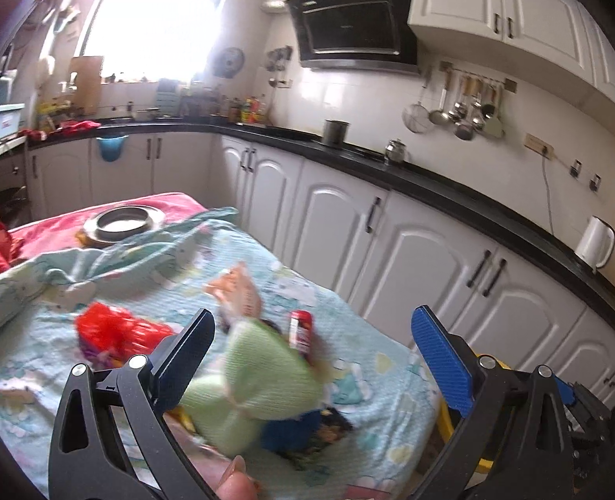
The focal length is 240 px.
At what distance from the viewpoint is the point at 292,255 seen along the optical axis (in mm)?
1130

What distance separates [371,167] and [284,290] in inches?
21.71

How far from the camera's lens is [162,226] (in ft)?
1.45

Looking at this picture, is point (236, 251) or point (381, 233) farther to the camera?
point (381, 233)

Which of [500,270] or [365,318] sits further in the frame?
[365,318]

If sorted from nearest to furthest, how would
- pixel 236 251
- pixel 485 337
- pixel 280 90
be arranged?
1. pixel 236 251
2. pixel 485 337
3. pixel 280 90

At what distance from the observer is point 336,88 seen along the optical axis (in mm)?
1346

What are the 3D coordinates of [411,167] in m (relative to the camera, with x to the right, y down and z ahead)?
(0.559, -0.442, 1.157)

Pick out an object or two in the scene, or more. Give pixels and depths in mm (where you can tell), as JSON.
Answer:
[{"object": "metal bowl", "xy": [124, 224], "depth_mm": 426}, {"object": "red plastic bag", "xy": [114, 334], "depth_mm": 177}, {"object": "pinkish packet", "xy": [239, 295], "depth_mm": 273}, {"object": "white kettle", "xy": [595, 242]}, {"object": "dark blue wrapper", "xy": [294, 430], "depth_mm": 166}, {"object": "pale green crumpled wrapper", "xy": [263, 373], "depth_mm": 154}]

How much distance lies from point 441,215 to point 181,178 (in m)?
1.46

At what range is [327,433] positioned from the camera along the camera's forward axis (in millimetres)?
182

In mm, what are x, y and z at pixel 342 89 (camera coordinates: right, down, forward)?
(226, -1047, 1318)

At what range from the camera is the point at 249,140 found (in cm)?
116.8

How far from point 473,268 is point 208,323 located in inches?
28.84

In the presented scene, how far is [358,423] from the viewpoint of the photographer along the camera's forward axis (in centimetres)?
20.9

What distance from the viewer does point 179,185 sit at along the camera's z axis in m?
1.37

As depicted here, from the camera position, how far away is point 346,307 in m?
0.38

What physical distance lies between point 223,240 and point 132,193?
1155 millimetres
